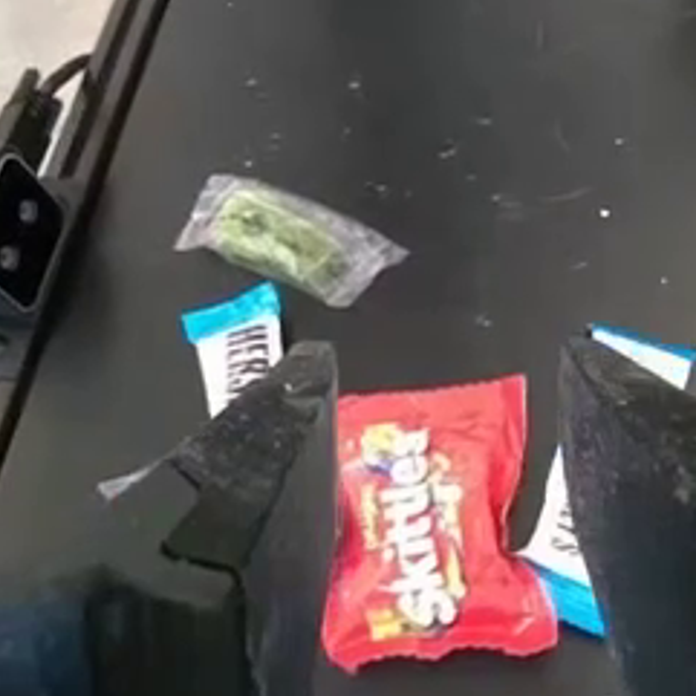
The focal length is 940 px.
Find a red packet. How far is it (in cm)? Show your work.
Position in the image: (431, 521)
Edges: (414, 392), (442, 656)
Size in pixels = √((442 - 414)² + (656 - 392)²) = 265 px
True size ≈ 7.4 cm
Depth = focal length · true size / size in pixels = 940 · 7.4 / 265 = 26.2 cm
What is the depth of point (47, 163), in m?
0.361
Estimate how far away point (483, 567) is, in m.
0.251
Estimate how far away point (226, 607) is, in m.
0.055
